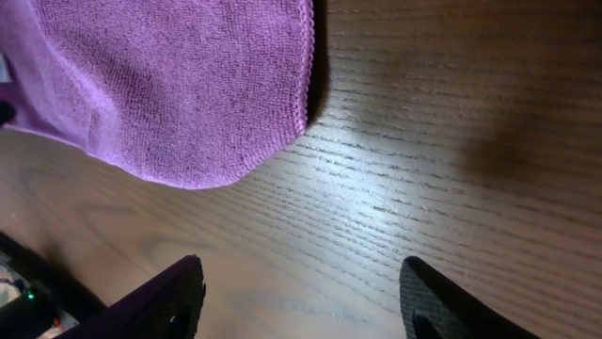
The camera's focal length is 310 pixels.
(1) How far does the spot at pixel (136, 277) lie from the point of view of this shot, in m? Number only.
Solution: 0.29
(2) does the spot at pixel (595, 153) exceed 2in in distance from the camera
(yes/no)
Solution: Yes
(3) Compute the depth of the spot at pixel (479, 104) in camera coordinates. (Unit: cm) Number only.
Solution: 9
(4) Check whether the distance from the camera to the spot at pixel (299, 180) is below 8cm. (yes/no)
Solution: No
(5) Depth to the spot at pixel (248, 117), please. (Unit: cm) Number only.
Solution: 14
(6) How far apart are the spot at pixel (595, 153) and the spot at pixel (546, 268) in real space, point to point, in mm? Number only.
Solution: 44
